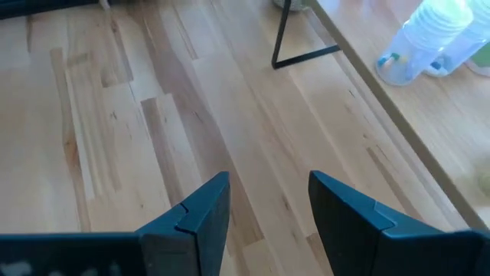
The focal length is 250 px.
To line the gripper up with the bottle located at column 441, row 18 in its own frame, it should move 11 centimeters to the right and 7 centimeters up.
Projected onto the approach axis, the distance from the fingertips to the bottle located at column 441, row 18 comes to 8 centimeters.
